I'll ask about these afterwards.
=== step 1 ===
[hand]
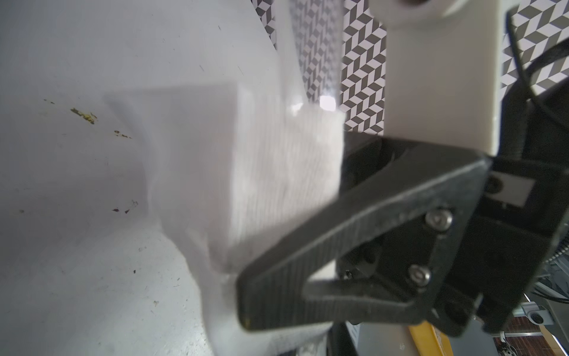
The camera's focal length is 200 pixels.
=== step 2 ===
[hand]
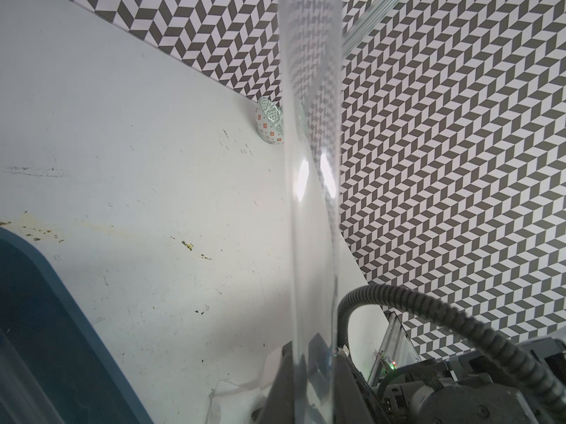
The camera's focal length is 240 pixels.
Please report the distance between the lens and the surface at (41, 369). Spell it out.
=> seventeen centimetres
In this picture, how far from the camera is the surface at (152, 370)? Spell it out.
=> twenty-two centimetres
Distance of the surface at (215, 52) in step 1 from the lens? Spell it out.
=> thirty-four centimetres
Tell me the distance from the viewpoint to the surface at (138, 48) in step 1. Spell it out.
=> twenty-three centimetres
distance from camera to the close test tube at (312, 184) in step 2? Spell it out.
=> seven centimetres
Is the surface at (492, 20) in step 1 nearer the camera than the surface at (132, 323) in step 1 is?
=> yes
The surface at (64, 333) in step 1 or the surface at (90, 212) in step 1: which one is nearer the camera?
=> the surface at (64, 333) in step 1
